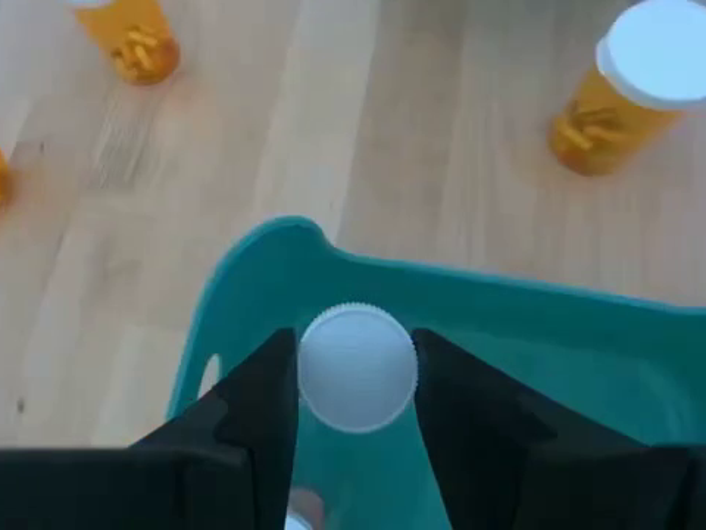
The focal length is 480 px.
camera-to-spot at pixel (321, 321) minus camera-to-spot at pixel (483, 382)? In mm, please. Leave out the unit.
21
Looking at this photo, what's the depth of the spot at pixel (628, 273)? In mm, please. Leave out the unit.
228
Can you tell me which is farther away, the spot at pixel (490, 455) or the spot at pixel (134, 429)?
spot at pixel (134, 429)
What is the true 3D distance from the spot at pixel (134, 429) to the spot at pixel (483, 382)? In mm, please. Leave out the unit.
186
Estimate how far the spot at pixel (49, 424) lies from the spot at pixel (628, 273) in the physical scene. In mm, please. Leave out the unit.
277
Need depth of the spot at pixel (568, 337) from the camera. In mm, please. Leave out the unit.
206
